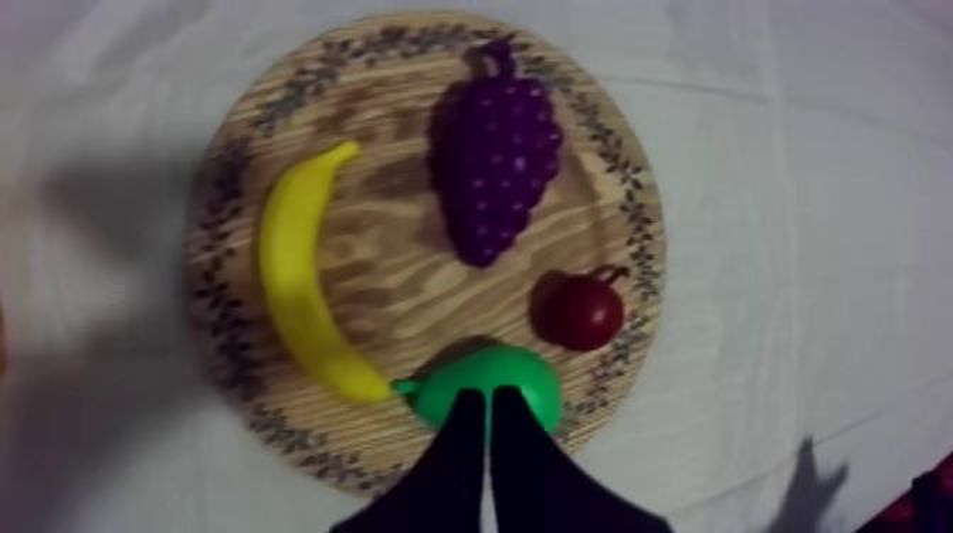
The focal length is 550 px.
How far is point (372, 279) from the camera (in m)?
0.345
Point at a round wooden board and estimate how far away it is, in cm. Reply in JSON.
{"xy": [355, 88], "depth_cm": 33.8}
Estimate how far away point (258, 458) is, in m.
0.317
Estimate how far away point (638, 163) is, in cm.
38.9
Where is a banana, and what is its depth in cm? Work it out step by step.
Position in the image: (322, 350)
Opposite edges: (303, 162), (332, 387)
Size in the image = sqrt((332 - 303)**2 + (387 - 162)**2) = 227 px
Physical size ~ 13.6 cm
Depth = focal length * physical size / size in the image = 550 * 13.6 / 227 = 33.0 cm
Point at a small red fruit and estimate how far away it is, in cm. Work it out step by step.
Position in the image: (583, 308)
Opposite edges: (539, 309), (623, 309)
Size in the image = 623 - 539 = 84 px
Physical size ~ 5.6 cm
Depth = focal length * physical size / size in the image = 550 * 5.6 / 84 = 36.7 cm
